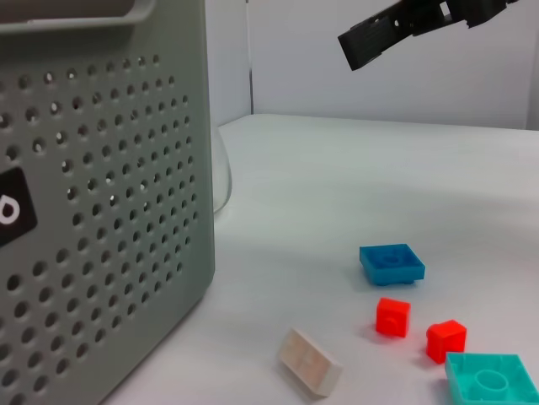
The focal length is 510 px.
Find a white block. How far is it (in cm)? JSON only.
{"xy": [309, 363], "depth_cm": 23.5}
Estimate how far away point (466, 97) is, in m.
0.709
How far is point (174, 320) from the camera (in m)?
0.267
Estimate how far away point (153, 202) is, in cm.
23.5
